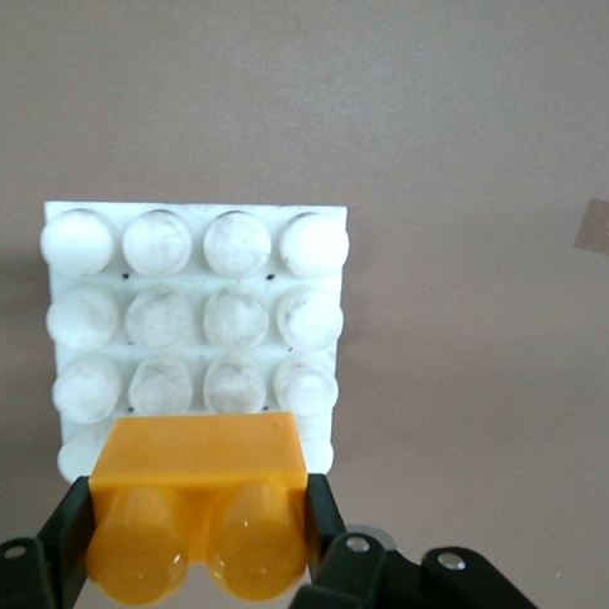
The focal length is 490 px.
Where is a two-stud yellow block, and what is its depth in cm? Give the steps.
Pixel: (188, 489)
Endpoints: (95, 512), (303, 505)
Size in the image = sqrt((303 - 95)^2 + (512 - 505)^2) = 208 px
Real size: about 5.9 cm
Depth = focal length * real size / size in the image = 490 * 5.9 / 208 = 13.9 cm
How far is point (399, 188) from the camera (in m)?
0.216
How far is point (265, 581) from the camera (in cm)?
12.6
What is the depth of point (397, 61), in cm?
20.3
